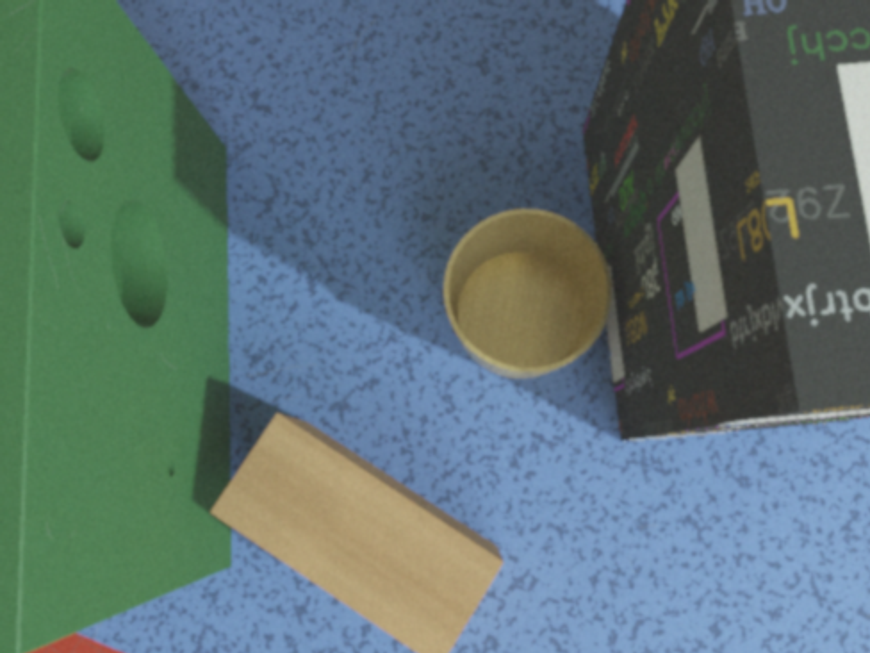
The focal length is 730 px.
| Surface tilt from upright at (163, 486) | 0 degrees |
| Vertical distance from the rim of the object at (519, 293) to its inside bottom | 4 cm |
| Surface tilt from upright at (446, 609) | 90 degrees |
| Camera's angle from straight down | 11 degrees |
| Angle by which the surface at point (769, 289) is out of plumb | 1 degree |
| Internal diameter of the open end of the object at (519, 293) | 6 cm |
